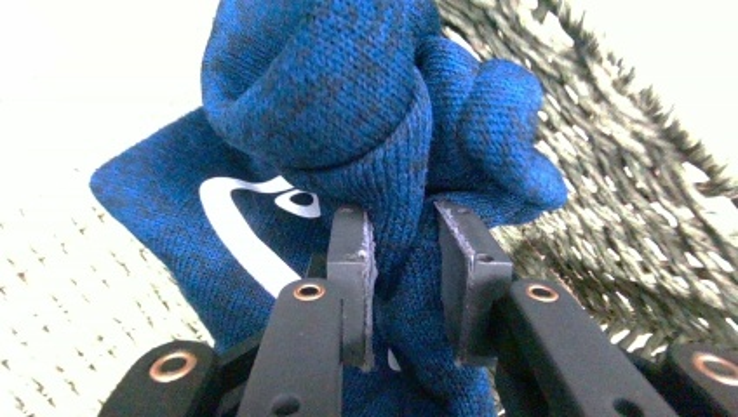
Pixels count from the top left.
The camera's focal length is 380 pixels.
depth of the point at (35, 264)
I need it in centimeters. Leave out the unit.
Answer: 17.3
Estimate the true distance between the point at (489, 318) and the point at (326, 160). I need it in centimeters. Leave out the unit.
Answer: 4.8
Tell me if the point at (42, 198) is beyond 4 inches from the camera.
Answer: yes
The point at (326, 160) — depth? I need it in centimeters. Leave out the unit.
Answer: 8.4
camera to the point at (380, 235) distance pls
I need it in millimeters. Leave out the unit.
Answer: 96
